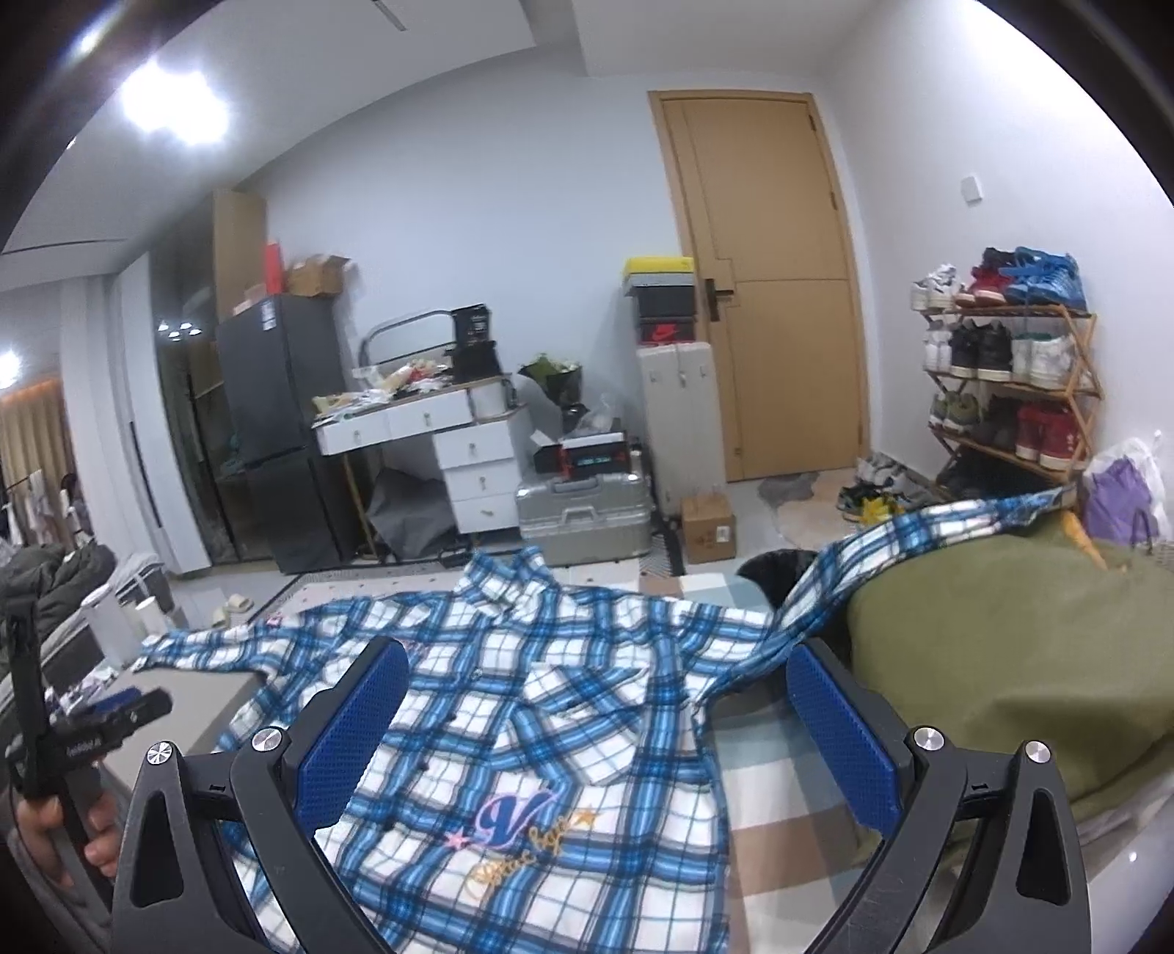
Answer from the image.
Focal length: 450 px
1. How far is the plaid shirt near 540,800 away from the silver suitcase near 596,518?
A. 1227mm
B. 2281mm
A. 1227mm
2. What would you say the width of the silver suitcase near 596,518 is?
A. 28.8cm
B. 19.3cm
A. 28.8cm
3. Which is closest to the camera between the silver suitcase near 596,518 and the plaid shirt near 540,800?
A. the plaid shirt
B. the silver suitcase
A. the plaid shirt
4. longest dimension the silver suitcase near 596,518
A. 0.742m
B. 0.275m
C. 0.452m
C. 0.452m
